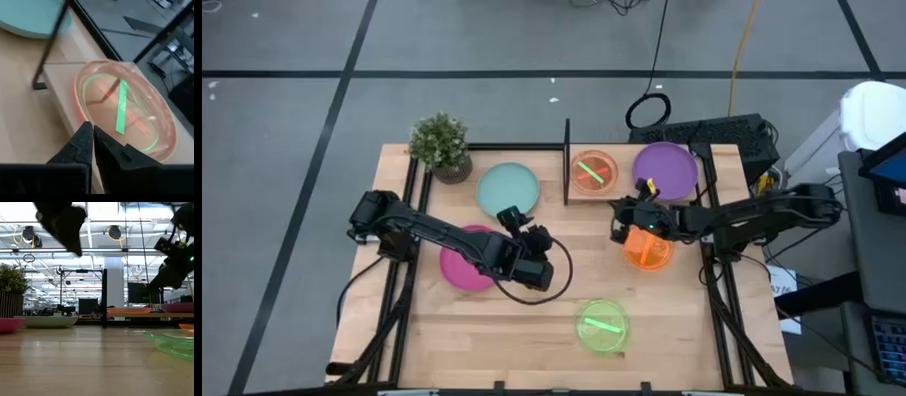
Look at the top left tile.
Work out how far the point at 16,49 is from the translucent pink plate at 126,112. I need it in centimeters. About 19.9cm
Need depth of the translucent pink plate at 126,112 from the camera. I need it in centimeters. About 24.5cm
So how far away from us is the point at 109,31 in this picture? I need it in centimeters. About 268.2cm
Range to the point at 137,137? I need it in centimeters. About 22.6cm
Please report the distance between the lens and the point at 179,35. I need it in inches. About 98.2in
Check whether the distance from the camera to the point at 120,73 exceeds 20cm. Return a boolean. True
